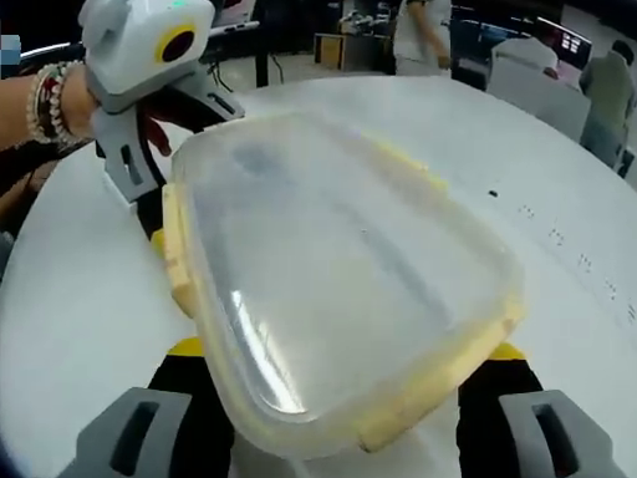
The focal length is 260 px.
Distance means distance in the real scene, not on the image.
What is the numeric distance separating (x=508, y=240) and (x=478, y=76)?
4.807m

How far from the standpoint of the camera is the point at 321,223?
0.697ft

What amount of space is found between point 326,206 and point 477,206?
14.1cm

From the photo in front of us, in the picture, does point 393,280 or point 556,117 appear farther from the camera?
point 556,117

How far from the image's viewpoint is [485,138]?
33.5 cm

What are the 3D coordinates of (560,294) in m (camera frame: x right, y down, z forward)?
(0.188, 0.048, 0.138)

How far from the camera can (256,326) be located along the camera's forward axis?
152 millimetres

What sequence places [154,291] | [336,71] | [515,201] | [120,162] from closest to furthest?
[120,162] < [154,291] < [515,201] < [336,71]

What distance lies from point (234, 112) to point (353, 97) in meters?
0.333

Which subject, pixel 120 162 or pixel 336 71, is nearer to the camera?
pixel 120 162

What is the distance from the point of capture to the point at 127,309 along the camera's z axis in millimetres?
141

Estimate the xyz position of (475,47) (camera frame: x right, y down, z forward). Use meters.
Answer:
(2.632, -3.262, 3.006)

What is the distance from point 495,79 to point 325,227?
3.709 feet

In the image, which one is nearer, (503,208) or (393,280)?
(393,280)

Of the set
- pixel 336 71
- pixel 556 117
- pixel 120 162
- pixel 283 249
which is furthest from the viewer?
pixel 336 71

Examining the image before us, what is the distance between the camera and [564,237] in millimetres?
181

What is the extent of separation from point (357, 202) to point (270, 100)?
32.9cm

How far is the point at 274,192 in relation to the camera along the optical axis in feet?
0.756

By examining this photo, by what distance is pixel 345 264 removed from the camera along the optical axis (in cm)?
18.5

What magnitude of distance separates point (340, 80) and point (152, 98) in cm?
53.0

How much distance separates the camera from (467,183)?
240 millimetres

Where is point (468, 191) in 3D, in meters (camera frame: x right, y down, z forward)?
(0.149, -0.047, 0.229)

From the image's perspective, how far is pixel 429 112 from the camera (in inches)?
15.75
